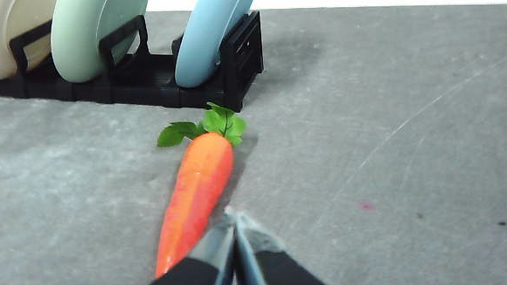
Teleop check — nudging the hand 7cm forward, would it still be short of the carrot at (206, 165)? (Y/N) Y
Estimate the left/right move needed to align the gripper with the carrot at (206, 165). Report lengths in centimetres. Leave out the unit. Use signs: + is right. -2.2
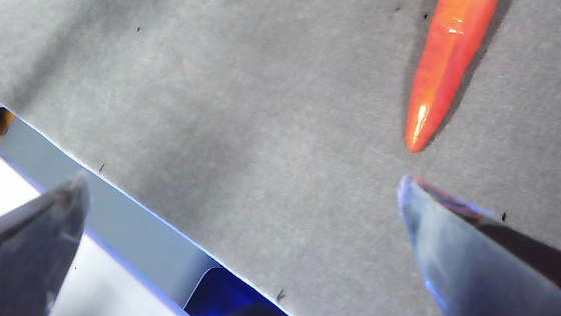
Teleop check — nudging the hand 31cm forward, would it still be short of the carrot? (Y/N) N
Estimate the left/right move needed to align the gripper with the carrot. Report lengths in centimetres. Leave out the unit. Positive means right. 15.7
